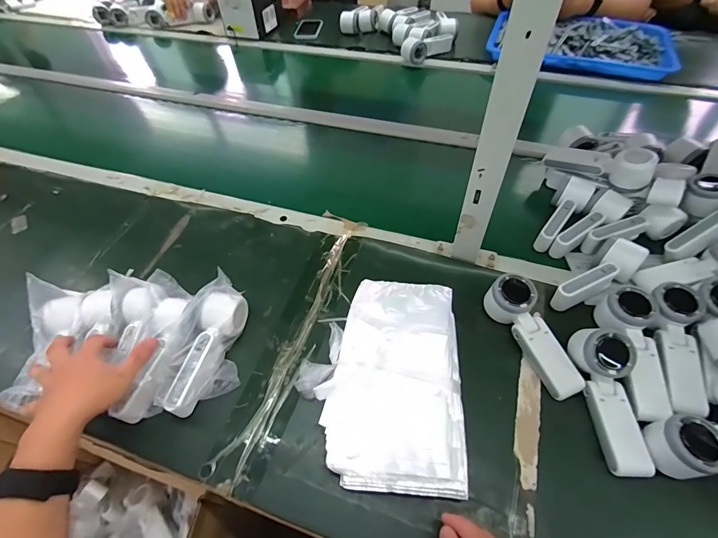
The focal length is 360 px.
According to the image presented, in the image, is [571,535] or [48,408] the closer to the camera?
[48,408]

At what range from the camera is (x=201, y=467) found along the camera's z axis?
1.416 feet

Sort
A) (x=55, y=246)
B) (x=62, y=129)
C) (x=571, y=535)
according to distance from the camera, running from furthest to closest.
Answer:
1. (x=62, y=129)
2. (x=55, y=246)
3. (x=571, y=535)

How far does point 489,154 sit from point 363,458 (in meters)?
0.375

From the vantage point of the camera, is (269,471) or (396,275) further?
(396,275)

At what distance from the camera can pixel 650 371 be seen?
45.1 cm

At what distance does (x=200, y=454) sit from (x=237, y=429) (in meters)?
0.051

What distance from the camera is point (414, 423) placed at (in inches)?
15.94

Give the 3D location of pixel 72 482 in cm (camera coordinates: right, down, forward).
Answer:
(-27.8, 20.8, 35.4)

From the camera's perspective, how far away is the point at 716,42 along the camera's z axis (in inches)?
41.13

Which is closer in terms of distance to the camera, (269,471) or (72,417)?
(72,417)

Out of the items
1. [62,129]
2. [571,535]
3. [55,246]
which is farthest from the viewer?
[62,129]

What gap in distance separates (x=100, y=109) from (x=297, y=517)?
180.1 cm

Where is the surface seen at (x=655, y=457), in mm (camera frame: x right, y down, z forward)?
(331, 211, 408)

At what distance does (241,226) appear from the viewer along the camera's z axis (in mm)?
657

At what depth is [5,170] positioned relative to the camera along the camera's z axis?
0.807 meters

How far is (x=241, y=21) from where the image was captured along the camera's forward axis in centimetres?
112.1

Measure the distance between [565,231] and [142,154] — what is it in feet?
6.235

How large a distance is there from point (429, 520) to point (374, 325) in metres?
0.224

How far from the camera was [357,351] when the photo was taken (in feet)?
1.510

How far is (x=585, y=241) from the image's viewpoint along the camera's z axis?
60.0 centimetres

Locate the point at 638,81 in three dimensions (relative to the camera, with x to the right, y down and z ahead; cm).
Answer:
(70.1, -47.2, 91.5)

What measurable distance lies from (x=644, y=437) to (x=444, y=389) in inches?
9.20
